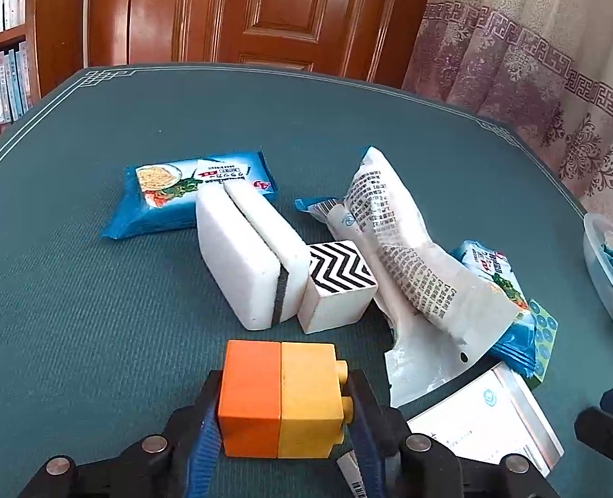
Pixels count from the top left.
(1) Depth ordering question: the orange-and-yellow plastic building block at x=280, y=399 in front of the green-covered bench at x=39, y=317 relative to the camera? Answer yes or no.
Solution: yes
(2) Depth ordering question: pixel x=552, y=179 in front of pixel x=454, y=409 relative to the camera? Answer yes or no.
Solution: no
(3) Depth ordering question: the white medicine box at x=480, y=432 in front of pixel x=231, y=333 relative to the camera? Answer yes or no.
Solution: yes
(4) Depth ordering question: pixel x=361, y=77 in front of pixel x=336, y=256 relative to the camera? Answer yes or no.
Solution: no
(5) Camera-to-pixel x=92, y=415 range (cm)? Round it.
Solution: approx. 10 cm
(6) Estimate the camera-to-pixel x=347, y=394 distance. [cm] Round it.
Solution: approx. 10 cm
